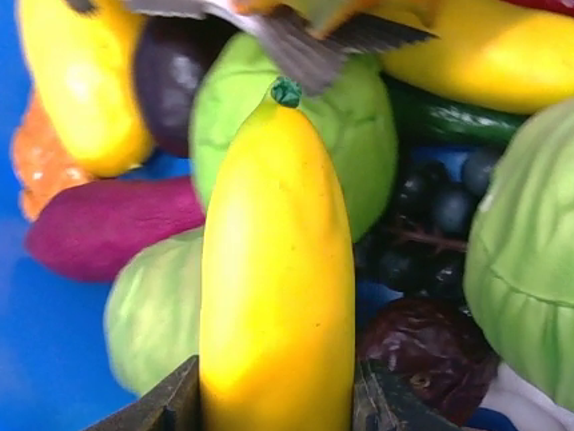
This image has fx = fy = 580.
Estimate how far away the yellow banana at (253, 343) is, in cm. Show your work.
Real size ≈ 3.2 cm
Endpoints: (199, 343), (353, 343)
Size in the image = 353 - 199 = 154 px
Depth = focal length * real size / size in the image = 580 * 3.2 / 154 = 12.1 cm
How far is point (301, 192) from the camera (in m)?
0.110
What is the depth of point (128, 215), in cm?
25.4
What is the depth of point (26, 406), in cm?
21.0
